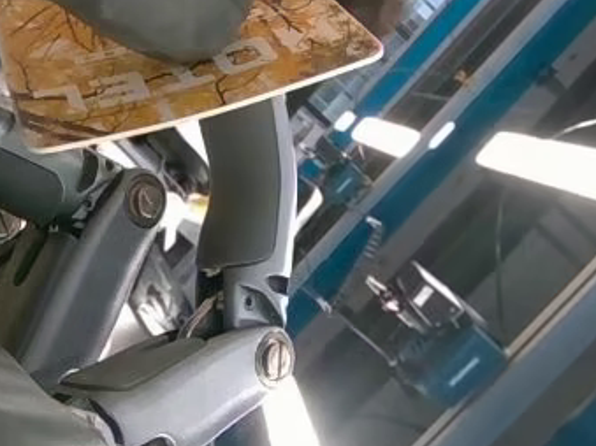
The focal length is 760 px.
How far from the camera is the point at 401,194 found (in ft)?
13.984

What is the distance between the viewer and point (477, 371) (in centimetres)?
236.6

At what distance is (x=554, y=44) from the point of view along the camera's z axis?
14.046 feet

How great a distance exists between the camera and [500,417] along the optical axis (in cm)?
254.9

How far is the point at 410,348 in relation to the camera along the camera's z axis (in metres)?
2.410
